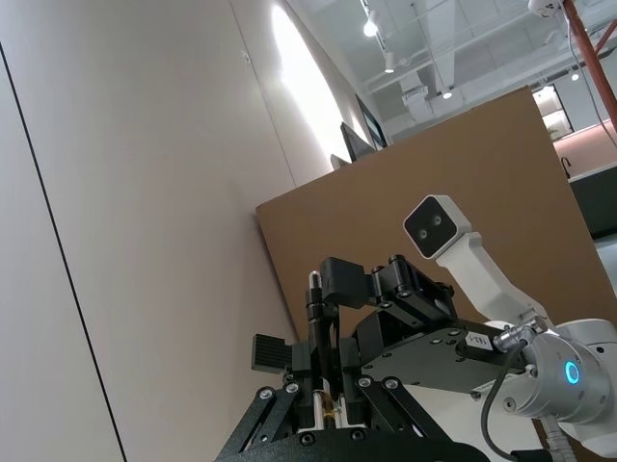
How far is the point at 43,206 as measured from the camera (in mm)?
533

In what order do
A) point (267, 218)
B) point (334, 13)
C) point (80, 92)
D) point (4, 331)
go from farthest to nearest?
point (334, 13)
point (267, 218)
point (80, 92)
point (4, 331)

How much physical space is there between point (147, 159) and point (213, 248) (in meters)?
0.233

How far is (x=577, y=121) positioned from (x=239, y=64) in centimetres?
367.2

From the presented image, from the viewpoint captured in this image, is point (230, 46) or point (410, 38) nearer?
point (230, 46)

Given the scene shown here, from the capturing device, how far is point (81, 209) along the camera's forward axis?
0.581m

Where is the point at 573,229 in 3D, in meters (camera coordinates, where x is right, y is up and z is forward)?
(0.532, -0.008, 0.760)

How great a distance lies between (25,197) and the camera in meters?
0.514

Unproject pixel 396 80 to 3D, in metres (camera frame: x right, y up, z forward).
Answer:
(0.825, 1.385, 3.606)

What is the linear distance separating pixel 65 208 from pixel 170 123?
0.364m

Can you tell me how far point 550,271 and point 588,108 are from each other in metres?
3.750

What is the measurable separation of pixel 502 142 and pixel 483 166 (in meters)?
0.061

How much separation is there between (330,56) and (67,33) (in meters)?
2.549

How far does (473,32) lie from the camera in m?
3.499

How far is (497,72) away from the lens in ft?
12.394

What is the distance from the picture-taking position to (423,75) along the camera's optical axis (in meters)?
3.741

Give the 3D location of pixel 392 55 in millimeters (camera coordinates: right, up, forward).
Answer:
(710, 1463, 3244)

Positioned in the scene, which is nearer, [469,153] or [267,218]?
[469,153]

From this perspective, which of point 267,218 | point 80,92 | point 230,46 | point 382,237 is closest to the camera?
point 80,92

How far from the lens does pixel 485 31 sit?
347.6 cm

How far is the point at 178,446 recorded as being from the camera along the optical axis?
0.596 meters

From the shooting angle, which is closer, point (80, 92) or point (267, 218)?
point (80, 92)

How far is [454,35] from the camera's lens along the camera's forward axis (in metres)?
3.377
